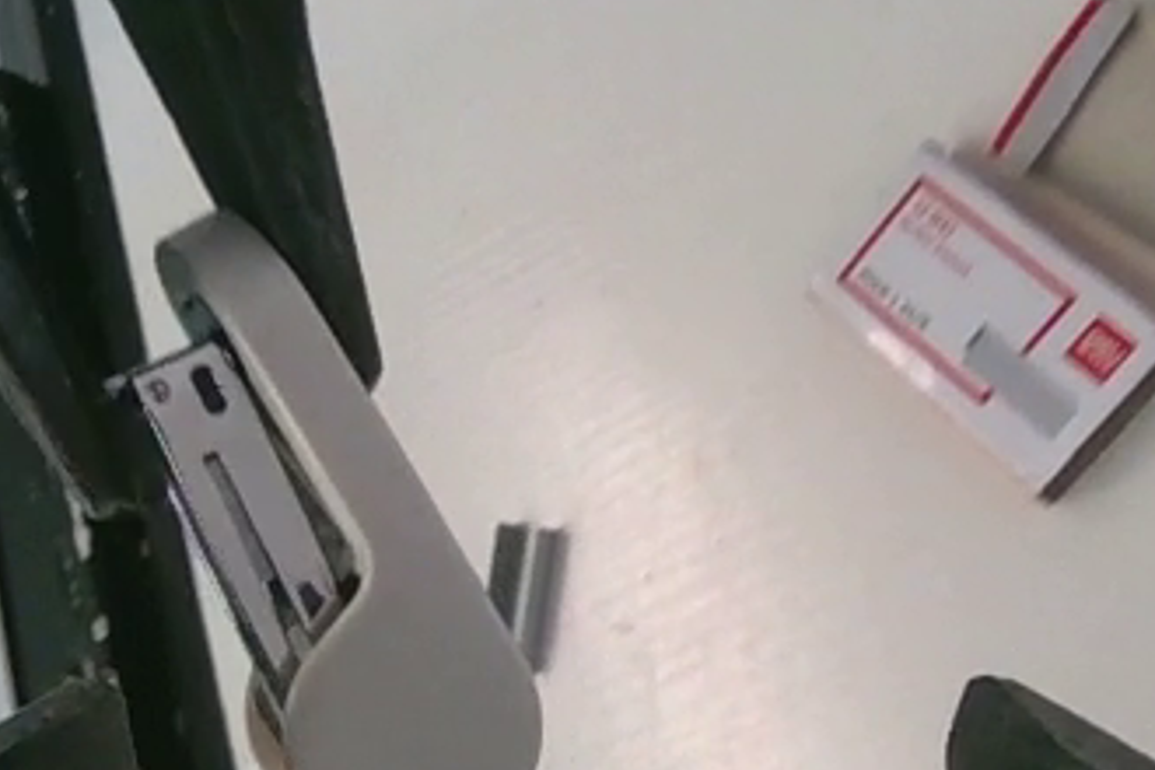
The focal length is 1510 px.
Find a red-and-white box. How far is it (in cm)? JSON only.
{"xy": [992, 313], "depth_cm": 29.3}
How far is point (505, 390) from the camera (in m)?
0.38
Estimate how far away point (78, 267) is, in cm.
48.3
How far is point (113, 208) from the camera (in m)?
0.47
